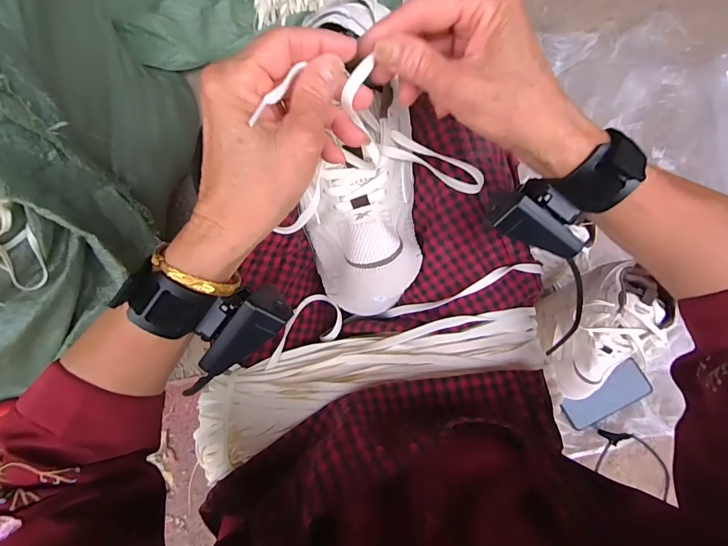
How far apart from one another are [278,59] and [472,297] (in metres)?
0.25

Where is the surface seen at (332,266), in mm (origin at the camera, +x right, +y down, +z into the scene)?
(-29, -6, 368)

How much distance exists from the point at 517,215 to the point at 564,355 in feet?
1.47

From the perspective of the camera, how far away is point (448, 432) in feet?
0.87

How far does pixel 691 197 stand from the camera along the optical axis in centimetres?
24.3

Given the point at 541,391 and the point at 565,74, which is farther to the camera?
the point at 565,74

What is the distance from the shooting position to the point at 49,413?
8.98 inches

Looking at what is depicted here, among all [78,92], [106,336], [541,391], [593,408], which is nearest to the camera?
[106,336]

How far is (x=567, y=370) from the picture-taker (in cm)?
61.2

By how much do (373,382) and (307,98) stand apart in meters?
0.23

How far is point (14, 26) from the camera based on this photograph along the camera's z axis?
0.49m

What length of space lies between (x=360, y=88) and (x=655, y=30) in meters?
0.88

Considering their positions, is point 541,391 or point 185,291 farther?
point 541,391

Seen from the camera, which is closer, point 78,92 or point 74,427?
point 74,427

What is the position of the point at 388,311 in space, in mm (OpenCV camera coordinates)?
(25, 40, 402)

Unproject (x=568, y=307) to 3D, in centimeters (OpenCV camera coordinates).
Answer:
(32.5, 5.6, 62.4)

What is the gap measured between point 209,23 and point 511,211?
834mm

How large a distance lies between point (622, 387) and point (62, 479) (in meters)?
0.81

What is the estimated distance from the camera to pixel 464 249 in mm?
358

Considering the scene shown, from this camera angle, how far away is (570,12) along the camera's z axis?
32.10 inches

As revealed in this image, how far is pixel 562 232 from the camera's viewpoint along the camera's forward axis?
27.7 centimetres

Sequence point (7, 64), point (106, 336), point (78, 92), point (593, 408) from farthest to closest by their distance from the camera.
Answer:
point (593, 408) → point (78, 92) → point (7, 64) → point (106, 336)

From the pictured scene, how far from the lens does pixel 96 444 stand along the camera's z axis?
0.23 m
